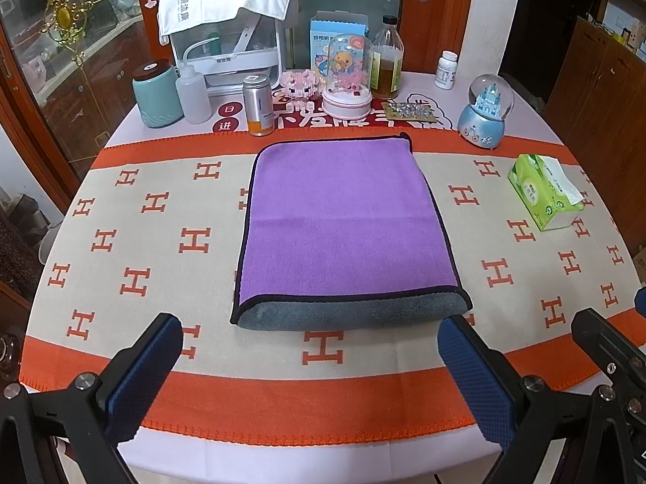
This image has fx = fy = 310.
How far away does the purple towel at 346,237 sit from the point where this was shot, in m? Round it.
The purple towel at 346,237 sits about 0.42 meters away.
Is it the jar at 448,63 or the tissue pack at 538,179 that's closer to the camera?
The tissue pack is closest.
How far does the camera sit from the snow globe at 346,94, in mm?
The snow globe at 346,94 sits about 575 millimeters away.
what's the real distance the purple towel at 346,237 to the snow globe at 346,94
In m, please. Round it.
approx 0.33 meters
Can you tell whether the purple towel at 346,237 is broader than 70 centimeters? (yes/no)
No
